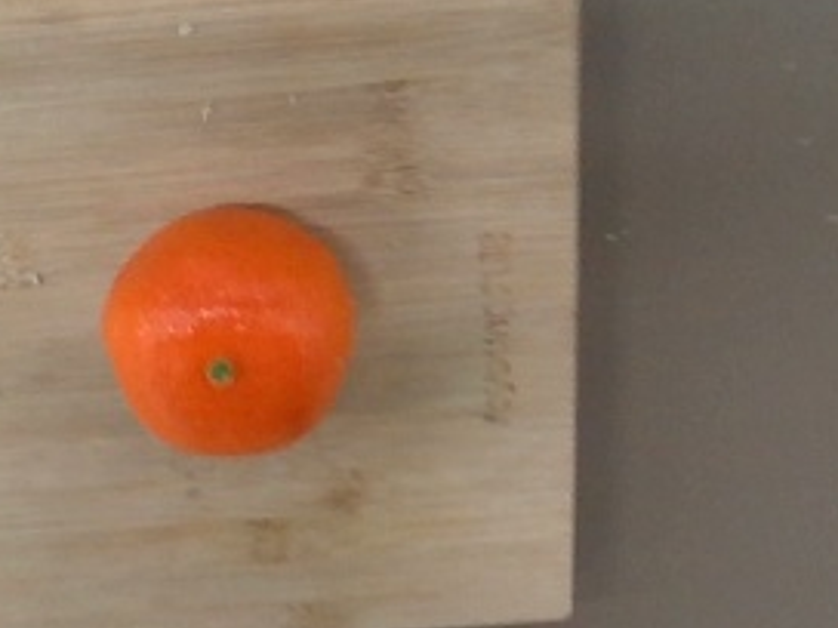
The orange located at (x=229, y=315): which way does the wooden cutting board located at (x=10, y=136) have to move to get there, right or left?
right
To bring the wooden cutting board located at (x=10, y=136) over to the orange located at (x=229, y=315), does the robot need to move it down or up in the image?
down
The orange located at (x=229, y=315) narrower than 200 mm?
Yes.
